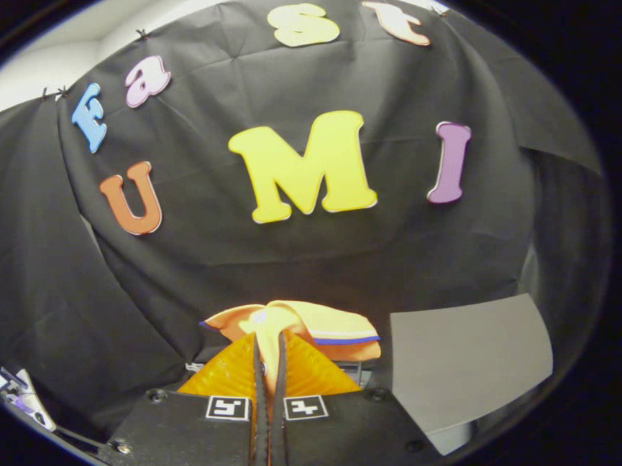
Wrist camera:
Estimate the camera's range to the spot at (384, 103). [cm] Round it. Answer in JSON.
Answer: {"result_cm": 51}
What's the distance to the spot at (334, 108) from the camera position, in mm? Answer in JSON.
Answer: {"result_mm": 528}
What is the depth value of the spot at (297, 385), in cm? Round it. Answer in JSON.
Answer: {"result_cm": 8}
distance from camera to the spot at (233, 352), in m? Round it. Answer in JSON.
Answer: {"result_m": 0.10}
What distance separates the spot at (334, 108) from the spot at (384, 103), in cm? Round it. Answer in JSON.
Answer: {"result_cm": 14}
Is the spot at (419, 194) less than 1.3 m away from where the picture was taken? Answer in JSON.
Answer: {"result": true}
